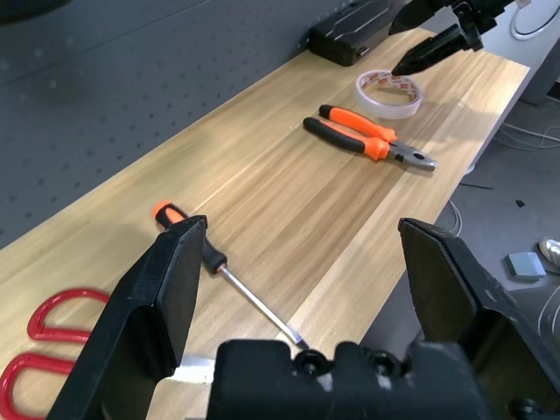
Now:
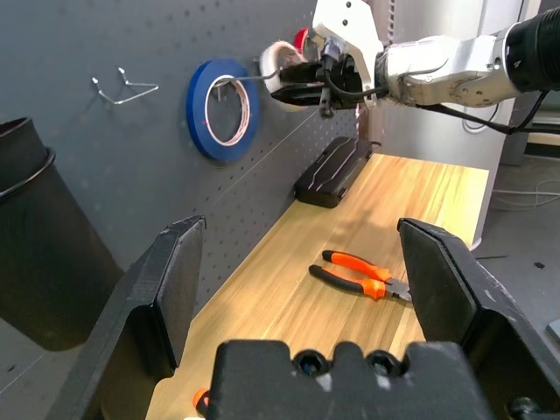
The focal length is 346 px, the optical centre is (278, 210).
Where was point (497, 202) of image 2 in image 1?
[502, 135]
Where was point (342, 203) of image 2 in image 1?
[358, 64]
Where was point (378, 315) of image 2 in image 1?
[373, 175]
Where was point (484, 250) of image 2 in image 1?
[473, 178]
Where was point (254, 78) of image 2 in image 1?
out of view
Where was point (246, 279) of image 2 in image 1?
[234, 114]
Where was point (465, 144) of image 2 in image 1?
[501, 52]
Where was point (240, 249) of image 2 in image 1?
[233, 80]
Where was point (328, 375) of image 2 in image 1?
on the gripper
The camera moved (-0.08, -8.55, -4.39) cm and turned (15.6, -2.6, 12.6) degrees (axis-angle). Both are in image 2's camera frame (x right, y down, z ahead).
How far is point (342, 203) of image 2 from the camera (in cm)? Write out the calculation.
Same point in image 1: (358, 64)
Lens distortion: small
With the camera's turn undone = (358, 64) rotated by (-15.6, 2.6, -12.6) degrees = (346, 150)
Shift in y = 150 - 203 = -53 px
Pixels from centre = 150 - 210 = -60 px
Depth = (focal length · move down - pixels from centre · move ahead) / shift = (346 · (-8.55) - (-60) · (-4.39)) / (-53) = (-2958.3 - 263.4) / (-53) = -3221.7 / (-53) = 60.8 cm
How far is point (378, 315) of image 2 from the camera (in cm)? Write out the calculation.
Same point in image 1: (373, 175)
Lens distortion: small
With the camera's turn undone = (373, 175) rotated by (-15.6, 2.6, -12.6) degrees = (391, 247)
Shift in y = 247 - 315 = -68 px
Pixels from centre = 247 - 210 = 37 px
Depth = (focal length · move down - pixels from centre · move ahead) / shift = (346 · (-8.55) - 37 · (-4.39)) / (-68) = (-2958.3 - (-162.43)) / (-68) = -2795.87 / (-68) = 41.1 cm
